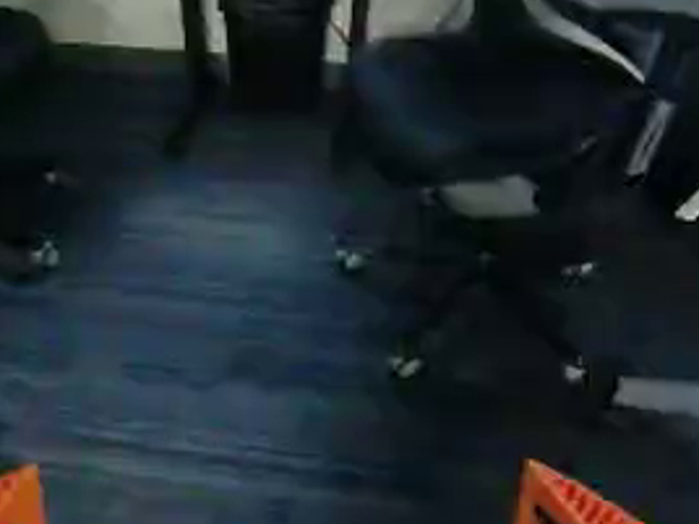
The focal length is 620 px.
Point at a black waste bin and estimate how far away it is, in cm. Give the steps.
Location: (275, 6)
Endpoints: (228, 39), (324, 39)
Apparent span = 324 - 228 = 96 px
Real span ≈ 31.3 cm
Distance = focal length * real span / apparent span = 620 * 31.3 / 96 = 202.1 cm
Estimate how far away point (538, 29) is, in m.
1.267
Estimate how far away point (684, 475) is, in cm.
118.0
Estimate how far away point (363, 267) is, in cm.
160.1
